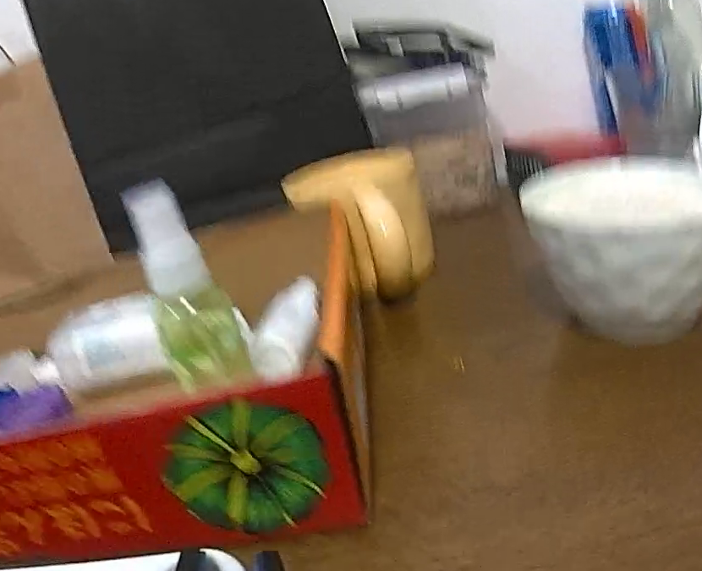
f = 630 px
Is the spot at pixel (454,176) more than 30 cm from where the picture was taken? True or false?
True.
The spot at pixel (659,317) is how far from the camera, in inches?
11.3 in.
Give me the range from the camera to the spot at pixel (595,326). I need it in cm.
31.8 cm.
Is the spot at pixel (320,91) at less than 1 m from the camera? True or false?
True.
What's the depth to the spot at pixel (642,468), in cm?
21.9 cm.
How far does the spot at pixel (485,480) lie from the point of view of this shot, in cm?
23.5 cm.
